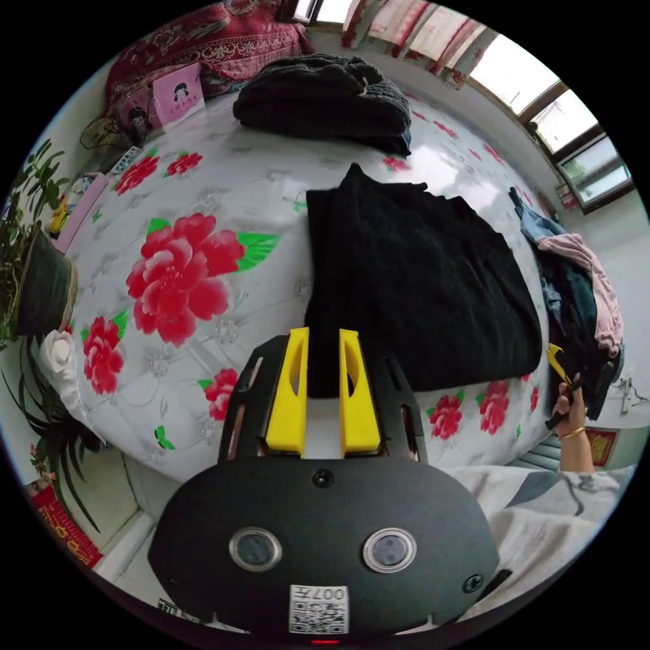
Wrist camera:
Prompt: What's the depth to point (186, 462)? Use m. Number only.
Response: 0.197

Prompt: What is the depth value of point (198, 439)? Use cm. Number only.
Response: 20.8

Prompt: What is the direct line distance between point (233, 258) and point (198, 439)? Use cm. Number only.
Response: 27.3

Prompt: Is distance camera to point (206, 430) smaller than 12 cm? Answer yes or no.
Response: No

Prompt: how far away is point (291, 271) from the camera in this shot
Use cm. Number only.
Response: 26.9

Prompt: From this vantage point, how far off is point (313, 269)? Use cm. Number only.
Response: 27.5

